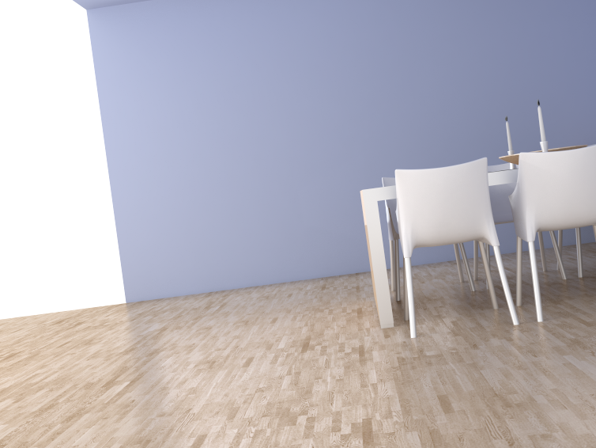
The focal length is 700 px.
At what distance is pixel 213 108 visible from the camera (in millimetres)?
6350

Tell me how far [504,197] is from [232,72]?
281 centimetres

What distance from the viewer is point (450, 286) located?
4730mm

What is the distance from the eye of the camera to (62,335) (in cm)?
499

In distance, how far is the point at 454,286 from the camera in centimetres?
471

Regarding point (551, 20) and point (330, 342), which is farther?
point (551, 20)

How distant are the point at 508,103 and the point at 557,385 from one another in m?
4.32

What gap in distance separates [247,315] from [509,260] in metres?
2.29

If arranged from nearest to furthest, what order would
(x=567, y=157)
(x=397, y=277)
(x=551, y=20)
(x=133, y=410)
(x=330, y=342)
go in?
(x=133, y=410), (x=567, y=157), (x=330, y=342), (x=397, y=277), (x=551, y=20)

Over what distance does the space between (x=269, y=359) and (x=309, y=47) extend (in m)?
3.74

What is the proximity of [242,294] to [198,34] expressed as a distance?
7.84 ft

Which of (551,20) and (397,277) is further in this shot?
(551,20)

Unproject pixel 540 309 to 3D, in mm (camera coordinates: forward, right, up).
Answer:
(3247, 1130, -396)

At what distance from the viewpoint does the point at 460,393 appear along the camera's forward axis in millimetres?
2319

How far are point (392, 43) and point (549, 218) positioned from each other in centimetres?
332

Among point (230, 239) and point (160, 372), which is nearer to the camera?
point (160, 372)

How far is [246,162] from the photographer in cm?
635

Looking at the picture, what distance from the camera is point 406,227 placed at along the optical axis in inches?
133

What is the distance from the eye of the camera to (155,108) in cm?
639

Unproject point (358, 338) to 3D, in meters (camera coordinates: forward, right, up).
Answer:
(3.44, 0.30, -0.56)

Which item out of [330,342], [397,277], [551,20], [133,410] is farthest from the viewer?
[551,20]

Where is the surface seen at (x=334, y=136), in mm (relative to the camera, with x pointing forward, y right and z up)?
(6274, 331, 786)

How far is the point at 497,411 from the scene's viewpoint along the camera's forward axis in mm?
2096
